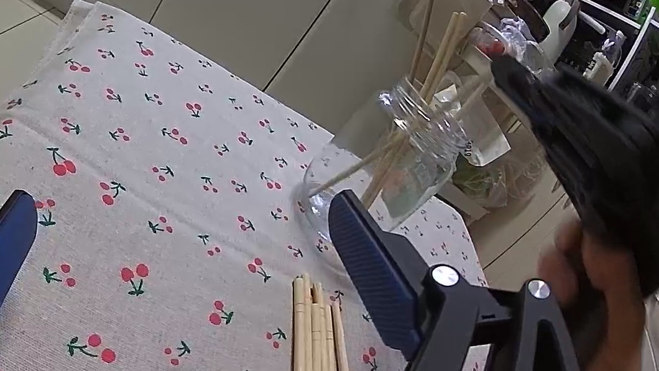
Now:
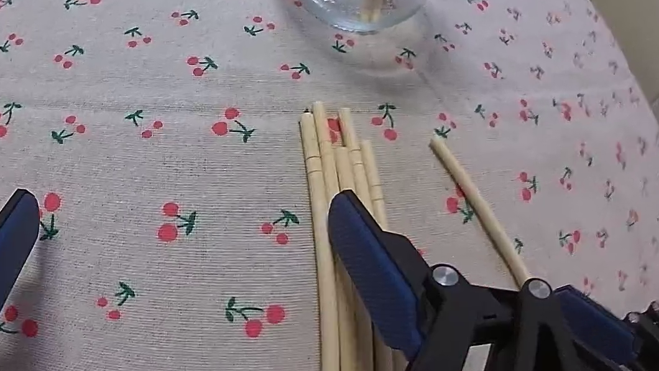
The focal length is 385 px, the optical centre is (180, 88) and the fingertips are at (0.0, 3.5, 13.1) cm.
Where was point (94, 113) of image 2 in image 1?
[178, 223]
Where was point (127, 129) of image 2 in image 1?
[199, 243]
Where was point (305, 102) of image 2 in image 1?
[297, 272]
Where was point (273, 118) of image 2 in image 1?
[280, 274]
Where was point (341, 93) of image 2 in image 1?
[316, 274]
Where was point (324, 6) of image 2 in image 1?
[317, 218]
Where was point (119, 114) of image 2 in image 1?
[194, 231]
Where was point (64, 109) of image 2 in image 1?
[158, 210]
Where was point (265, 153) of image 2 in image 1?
[273, 292]
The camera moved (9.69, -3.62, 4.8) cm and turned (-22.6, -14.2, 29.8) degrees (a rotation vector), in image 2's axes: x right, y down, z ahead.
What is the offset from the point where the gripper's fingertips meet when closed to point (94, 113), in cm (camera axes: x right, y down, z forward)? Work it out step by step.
Same point in image 1: (178, 223)
Lens distortion: small
With the camera's turn undone = (178, 223) rotated by (22.6, 14.2, -29.8) degrees = (299, 33)
Disparity in x = 299 - 94 = 205 px
Pixels from centre = 299 - 180 = 119 px
Depth = (focal length · move right - pixels from centre · move ahead) / disparity = (385 · 9.69 - 119 · 4.8) / 205 = (3730.65 - 571.2) / 205 = 3159.45 / 205 = 15.4 cm
Right of the camera = (x - centre x) · depth / focal length = (94 - 180) · 15.4 / 385 = -3.4 cm
Down from the camera = (y - centre y) · depth / focal length = (113 - 88) · 15.4 / 385 = 1.0 cm
From the fingertips = (right, down, depth) - fingertips = (-3.4, 1.0, 15.4) - (0.0, 3.5, 13.1) = (-3.4, -2.5, 2.3) cm
Between the fingers? no
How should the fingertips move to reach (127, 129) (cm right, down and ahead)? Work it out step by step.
Same point in image 1: (199, 243)
Lens distortion: small
With the camera's turn undone = (199, 243) rotated by (22.6, 14.2, -29.8) degrees = (327, 39)
Disparity in x = 327 - 127 = 200 px
Pixels from centre = 327 - 180 = 147 px
Depth = (focal length · move right - pixels from centre · move ahead) / disparity = (385 · 9.69 - 147 · 4.8) / 200 = (3730.65 - 705.6) / 200 = 3025.05 / 200 = 15.1 cm
Right of the camera = (x - centre x) · depth / focal length = (127 - 180) · 15.1 / 385 = -2.1 cm
Down from the camera = (y - centre y) · depth / focal length = (129 - 88) · 15.1 / 385 = 1.6 cm
From the fingertips = (right, down, depth) - fingertips = (-2.1, 1.6, 15.1) - (0.0, 3.5, 13.1) = (-2.1, -1.9, 2.0) cm
Between the fingers? no
